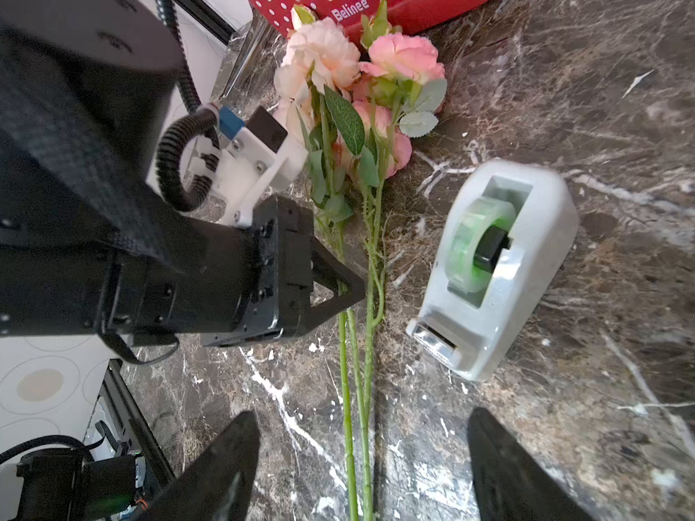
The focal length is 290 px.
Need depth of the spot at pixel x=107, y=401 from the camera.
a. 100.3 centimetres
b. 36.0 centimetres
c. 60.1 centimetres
c
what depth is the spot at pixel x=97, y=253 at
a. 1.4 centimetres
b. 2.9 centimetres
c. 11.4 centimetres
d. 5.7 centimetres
c
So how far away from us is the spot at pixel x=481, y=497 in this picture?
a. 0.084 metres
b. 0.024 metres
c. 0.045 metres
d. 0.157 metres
a
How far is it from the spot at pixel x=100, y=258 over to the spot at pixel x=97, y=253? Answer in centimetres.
0.2 centimetres
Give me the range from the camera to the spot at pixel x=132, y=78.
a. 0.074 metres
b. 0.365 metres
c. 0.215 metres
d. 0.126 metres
a
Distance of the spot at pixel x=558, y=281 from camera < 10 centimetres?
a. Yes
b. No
b
